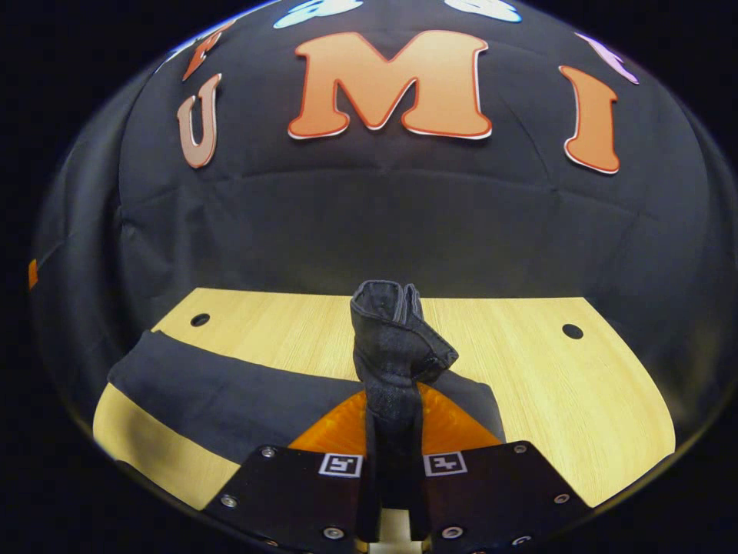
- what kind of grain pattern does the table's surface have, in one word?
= wood
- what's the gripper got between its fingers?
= some dark fabric
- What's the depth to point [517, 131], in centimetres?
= 29.9
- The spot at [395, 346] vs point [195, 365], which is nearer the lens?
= spot at [395, 346]
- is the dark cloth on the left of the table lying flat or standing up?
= lying flat
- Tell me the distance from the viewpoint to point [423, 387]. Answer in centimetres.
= 12.8
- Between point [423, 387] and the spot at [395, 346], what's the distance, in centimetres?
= 3.4
